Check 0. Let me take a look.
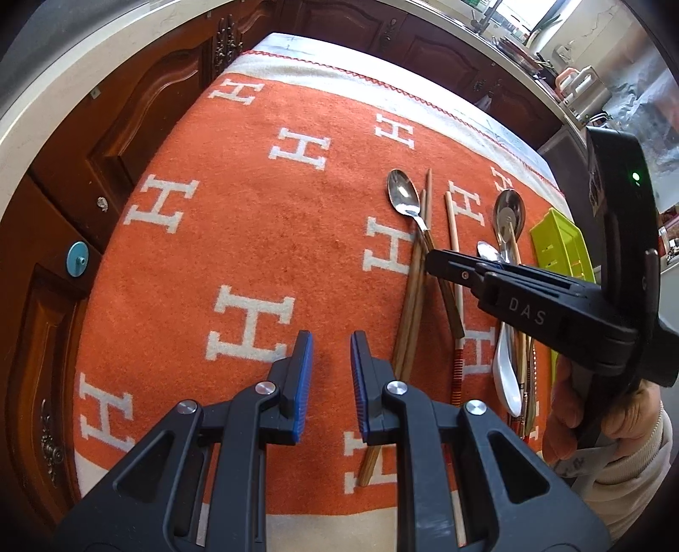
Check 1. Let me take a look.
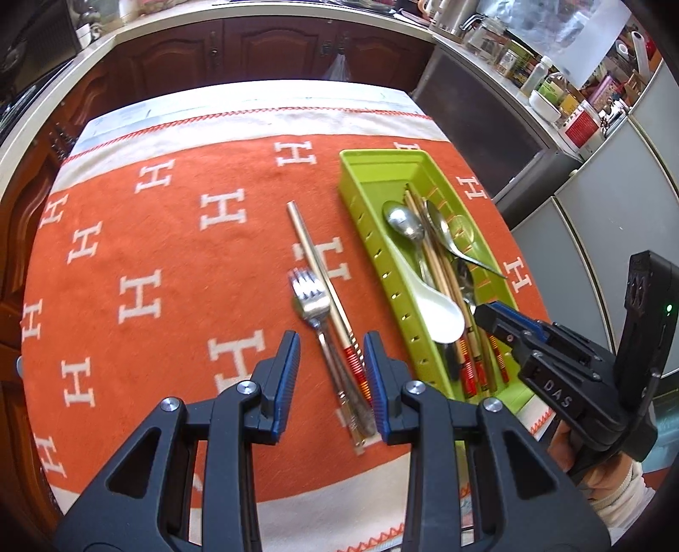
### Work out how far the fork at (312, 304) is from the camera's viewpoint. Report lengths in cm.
20 cm

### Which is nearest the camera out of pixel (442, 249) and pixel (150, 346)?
Pixel (150, 346)

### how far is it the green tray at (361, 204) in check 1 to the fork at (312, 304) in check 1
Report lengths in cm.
10 cm

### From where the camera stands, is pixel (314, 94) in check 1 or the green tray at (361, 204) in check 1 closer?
The green tray at (361, 204) in check 1

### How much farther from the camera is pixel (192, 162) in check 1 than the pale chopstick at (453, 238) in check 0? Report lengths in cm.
5 cm

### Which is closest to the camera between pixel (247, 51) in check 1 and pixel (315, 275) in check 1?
Pixel (315, 275) in check 1

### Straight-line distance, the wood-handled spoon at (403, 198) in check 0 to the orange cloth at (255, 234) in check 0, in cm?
13 cm

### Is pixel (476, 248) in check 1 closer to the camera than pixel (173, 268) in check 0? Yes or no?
No

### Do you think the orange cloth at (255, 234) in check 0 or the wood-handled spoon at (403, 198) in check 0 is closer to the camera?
The orange cloth

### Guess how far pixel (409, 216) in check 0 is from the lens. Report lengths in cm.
21 cm

